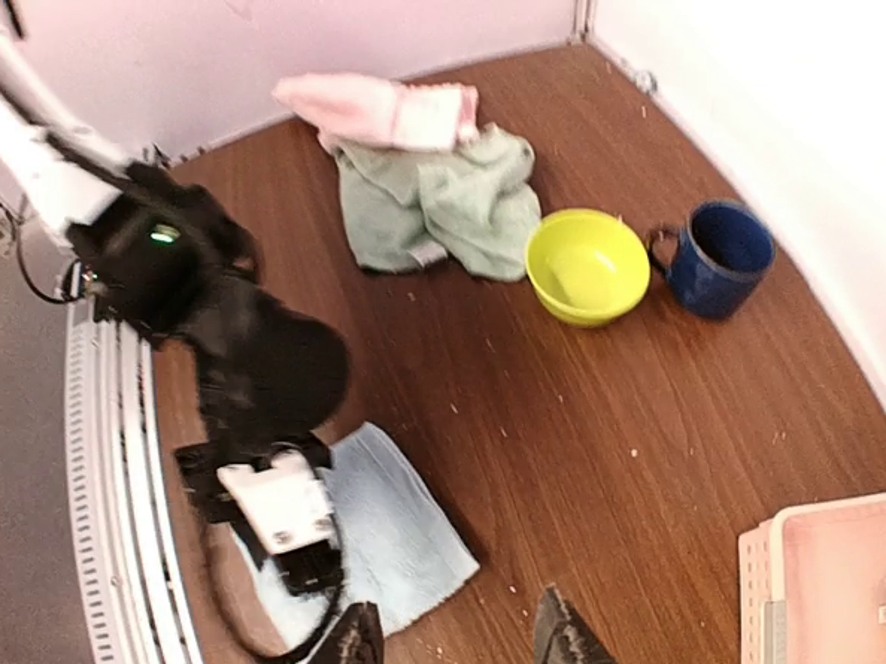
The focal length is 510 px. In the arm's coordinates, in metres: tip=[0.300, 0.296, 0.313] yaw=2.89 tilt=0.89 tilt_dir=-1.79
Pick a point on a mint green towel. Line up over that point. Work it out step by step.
Mint green towel: pixel (466, 202)
Where the gripper would land: (475, 604)
Gap right in the picture ≈ 0.002 m
Gap up in the picture ≈ 0.354 m
Picture right, in the arm's axes = (cos(yaw), sin(yaw)) = (cos(2.89), sin(2.89)) = (-0.969, 0.249)
Picture up, in the arm's axes = (-sin(yaw), cos(yaw)) = (-0.249, -0.969)
Move = gap right × picture right + gap up × picture up = 0.002 × (-0.969, 0.249) + 0.354 × (-0.249, -0.969) = (-0.090, -0.343) m
New position = tip + move = (0.300, 0.296) + (-0.090, -0.343) = (0.210, -0.047) m
Distance to move = √((-0.090)² + (-0.343)²) = 0.355 m
Lined up before the move (within 0.02 m)? 0.355 ≥ 0.02, so no
